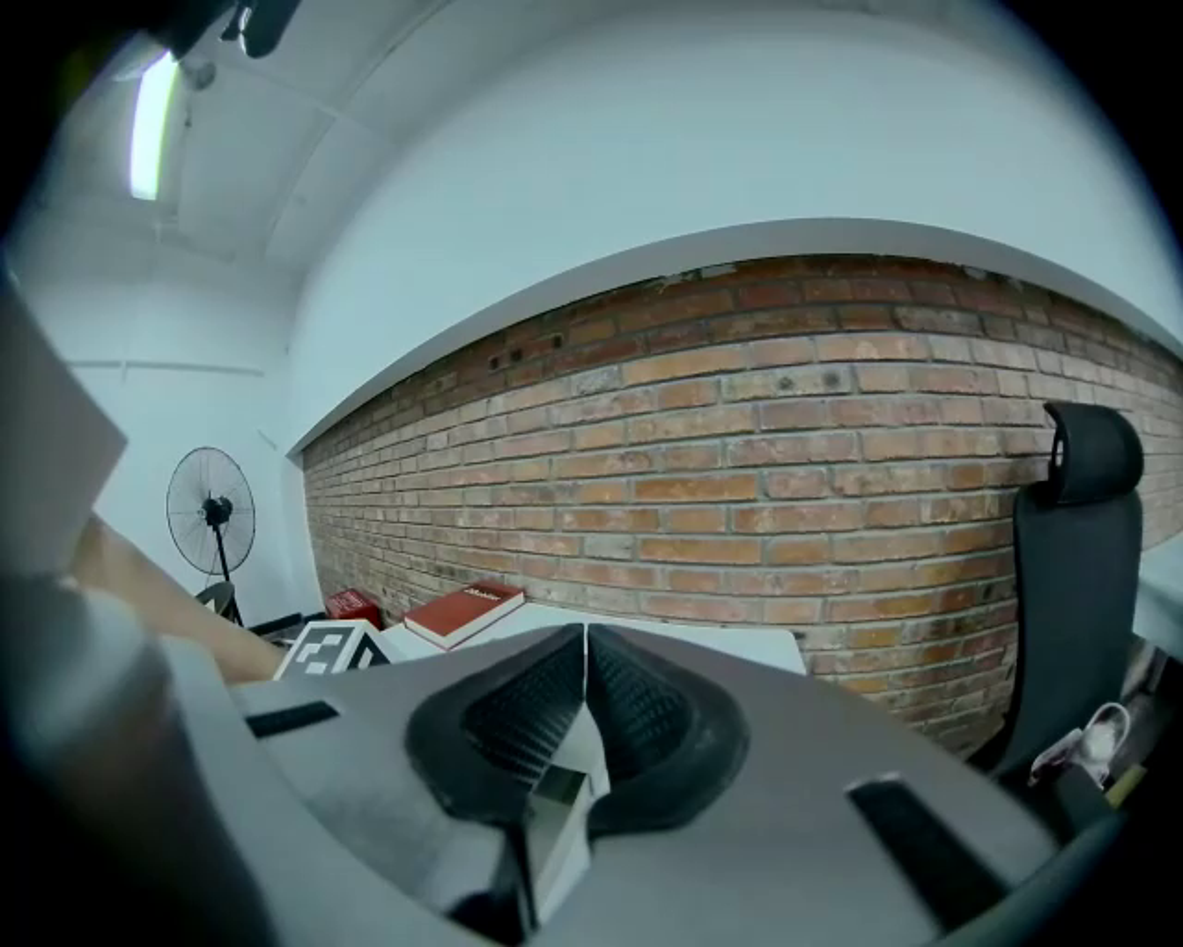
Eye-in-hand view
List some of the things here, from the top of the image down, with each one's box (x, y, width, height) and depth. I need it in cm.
1. red book: [403, 581, 122, 68]; 51.3 cm
2. red box: [325, 588, 58, 43]; 99.7 cm

